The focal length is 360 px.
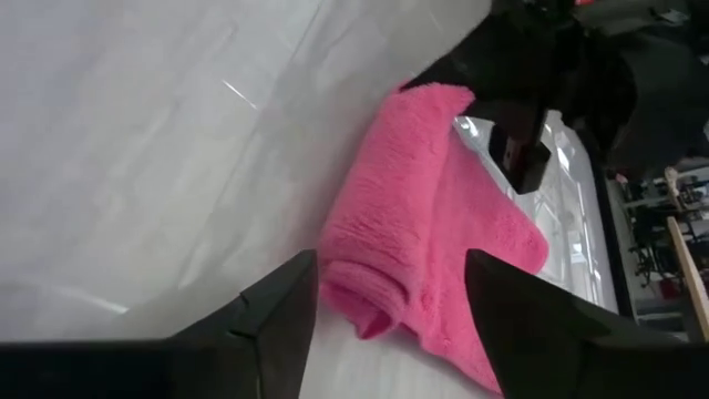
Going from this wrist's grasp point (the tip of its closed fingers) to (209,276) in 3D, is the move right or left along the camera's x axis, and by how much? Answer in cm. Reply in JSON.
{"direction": "left", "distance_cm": 5.9}

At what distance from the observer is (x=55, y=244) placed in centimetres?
9.1

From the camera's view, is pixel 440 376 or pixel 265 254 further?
pixel 440 376

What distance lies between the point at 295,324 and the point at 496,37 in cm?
20.0

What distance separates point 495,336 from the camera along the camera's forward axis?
8.2 cm

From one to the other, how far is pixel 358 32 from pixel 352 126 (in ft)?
0.225

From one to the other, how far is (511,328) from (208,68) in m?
0.133

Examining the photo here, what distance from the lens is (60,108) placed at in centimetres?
9.8

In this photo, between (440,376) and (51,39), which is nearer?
(51,39)

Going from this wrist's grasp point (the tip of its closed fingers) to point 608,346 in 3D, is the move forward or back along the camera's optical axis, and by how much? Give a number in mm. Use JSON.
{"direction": "back", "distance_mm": 53}

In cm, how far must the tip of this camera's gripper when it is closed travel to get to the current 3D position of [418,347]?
9.7

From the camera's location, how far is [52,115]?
0.097 meters

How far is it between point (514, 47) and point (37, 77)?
0.215m

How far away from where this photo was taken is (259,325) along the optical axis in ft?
0.199

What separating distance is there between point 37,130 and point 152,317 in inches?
2.32

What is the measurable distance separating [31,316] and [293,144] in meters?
0.102

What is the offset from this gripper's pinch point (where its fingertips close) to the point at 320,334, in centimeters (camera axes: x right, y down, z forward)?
(-2.5, 3.4, 3.3)

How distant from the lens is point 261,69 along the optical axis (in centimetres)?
15.5

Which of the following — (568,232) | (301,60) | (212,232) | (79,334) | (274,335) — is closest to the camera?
(274,335)

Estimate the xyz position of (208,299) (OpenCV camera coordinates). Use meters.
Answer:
(-0.048, 0.032, 0.116)

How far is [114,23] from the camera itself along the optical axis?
0.375ft

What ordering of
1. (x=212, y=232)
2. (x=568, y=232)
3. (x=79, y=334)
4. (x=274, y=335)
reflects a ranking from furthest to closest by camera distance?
(x=568, y=232) > (x=212, y=232) > (x=79, y=334) > (x=274, y=335)

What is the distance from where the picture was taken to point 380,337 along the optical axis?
0.546 ft

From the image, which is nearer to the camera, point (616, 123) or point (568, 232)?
point (616, 123)

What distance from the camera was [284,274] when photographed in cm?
8.4

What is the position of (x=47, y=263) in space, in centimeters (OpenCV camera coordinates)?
(-7.8, 1.6, 8.9)

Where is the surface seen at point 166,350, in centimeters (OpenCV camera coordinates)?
(-1.8, 1.4, 3.4)
